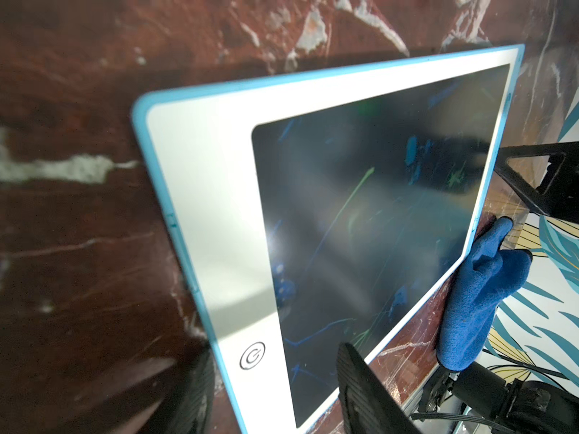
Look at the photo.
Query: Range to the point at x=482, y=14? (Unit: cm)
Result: 15 centimeters
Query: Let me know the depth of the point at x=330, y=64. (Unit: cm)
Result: 9 centimeters
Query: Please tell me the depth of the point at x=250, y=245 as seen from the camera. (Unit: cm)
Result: 9 centimeters
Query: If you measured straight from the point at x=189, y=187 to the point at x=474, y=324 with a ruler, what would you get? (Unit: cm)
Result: 38 centimeters
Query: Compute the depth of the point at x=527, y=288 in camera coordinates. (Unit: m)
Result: 0.60 meters
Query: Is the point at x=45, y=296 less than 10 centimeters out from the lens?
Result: Yep
